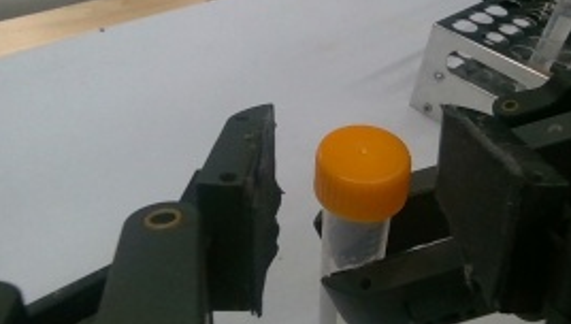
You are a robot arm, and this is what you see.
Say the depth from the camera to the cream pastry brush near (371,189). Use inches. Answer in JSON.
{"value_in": null}
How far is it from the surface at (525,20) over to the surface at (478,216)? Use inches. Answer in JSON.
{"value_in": 12.6}
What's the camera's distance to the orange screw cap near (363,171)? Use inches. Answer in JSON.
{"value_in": 3.9}
